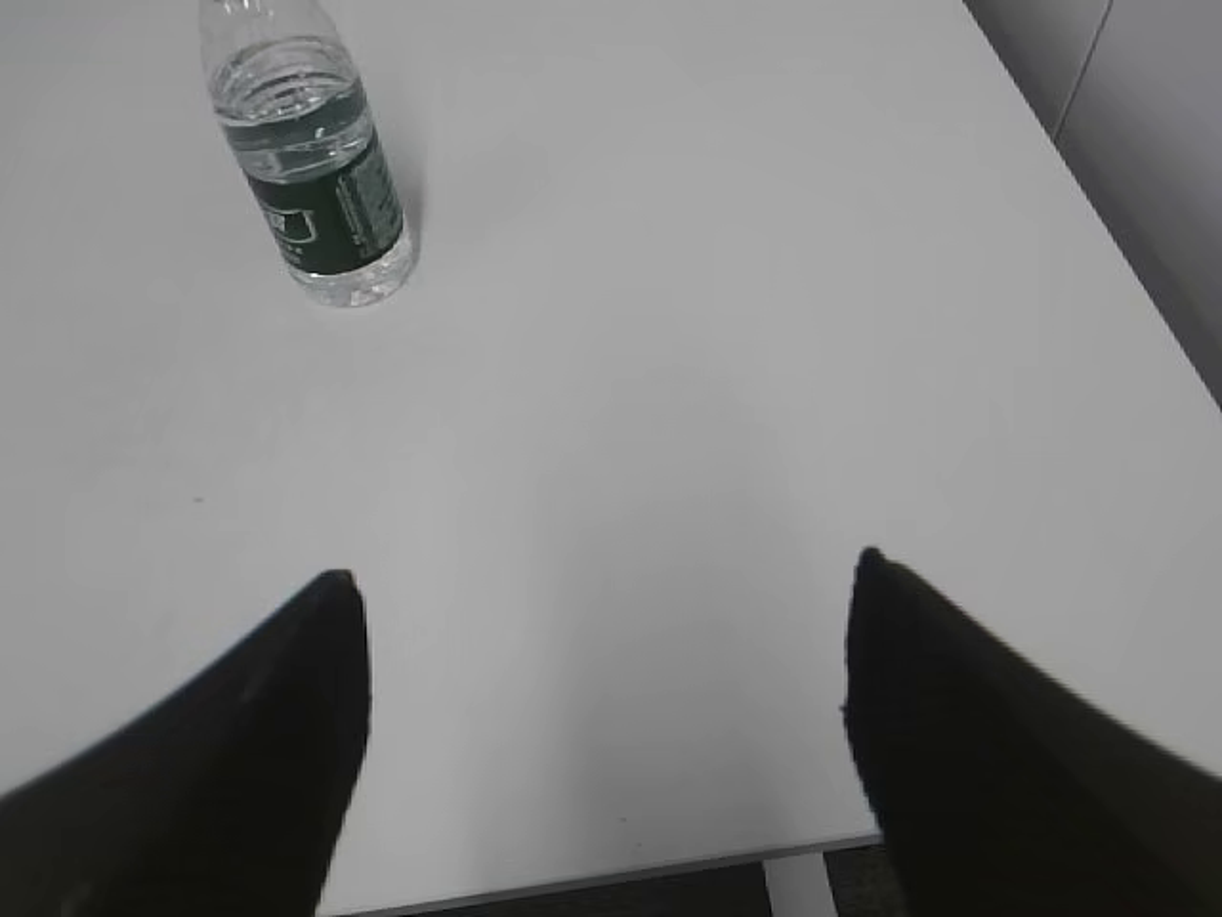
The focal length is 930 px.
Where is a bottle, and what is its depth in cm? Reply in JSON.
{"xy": [312, 163], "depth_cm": 37.9}
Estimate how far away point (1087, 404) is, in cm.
40.3
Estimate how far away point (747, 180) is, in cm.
49.2
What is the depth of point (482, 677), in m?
0.343
